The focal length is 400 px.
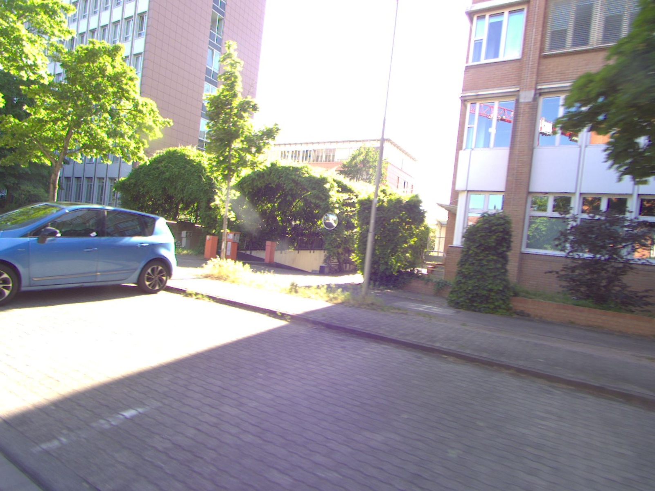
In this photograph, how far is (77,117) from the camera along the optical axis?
14.0 m

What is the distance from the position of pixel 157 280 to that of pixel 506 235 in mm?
8301

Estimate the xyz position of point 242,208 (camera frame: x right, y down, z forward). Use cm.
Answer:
(-530, -219, 2537)

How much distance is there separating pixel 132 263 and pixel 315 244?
25892mm

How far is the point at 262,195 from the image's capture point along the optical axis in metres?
24.4

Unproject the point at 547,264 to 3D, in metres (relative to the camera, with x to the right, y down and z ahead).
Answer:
(7.89, 0.64, 14.45)

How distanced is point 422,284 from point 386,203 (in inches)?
114

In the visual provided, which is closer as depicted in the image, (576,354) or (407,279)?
(576,354)

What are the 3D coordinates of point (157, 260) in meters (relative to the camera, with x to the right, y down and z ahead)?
(-3.55, 0.30, 8.46)

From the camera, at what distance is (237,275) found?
10.7 m

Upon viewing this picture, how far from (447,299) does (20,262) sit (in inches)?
426

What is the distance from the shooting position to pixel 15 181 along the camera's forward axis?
2831 centimetres

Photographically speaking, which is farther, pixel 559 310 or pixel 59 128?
pixel 59 128

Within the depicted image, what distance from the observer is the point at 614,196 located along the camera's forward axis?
542 inches

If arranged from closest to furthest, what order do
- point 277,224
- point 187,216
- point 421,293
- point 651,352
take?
point 651,352
point 421,293
point 277,224
point 187,216

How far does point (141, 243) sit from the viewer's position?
785 cm

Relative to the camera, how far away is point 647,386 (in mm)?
4813

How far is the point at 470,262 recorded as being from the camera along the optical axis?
10442mm

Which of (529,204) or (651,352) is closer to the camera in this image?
(651,352)

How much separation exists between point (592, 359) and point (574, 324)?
14.6 ft

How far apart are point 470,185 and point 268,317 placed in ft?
38.6

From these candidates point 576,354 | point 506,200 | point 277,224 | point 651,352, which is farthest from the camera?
point 277,224

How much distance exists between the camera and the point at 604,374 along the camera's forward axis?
517 cm
